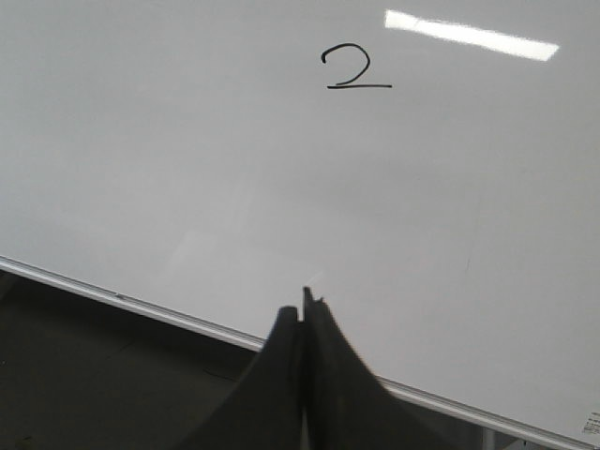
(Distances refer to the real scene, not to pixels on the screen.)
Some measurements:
* **measured distance pixel x=433, y=313 to pixel x=473, y=160:** 0.154 meters.
* **camera range to pixel x=18, y=28:** 0.461 meters.
* **nearer to lens (pixel x=127, y=358 / pixel x=112, y=266):** Pixel x=112, y=266.
* **which farther pixel x=329, y=363 vs pixel x=327, y=155:** Pixel x=327, y=155.
* **pixel x=18, y=28 ↔ pixel x=127, y=358 distance:** 0.968 meters.
* **range pixel x=112, y=266 to pixel x=329, y=363:** 0.494 meters.
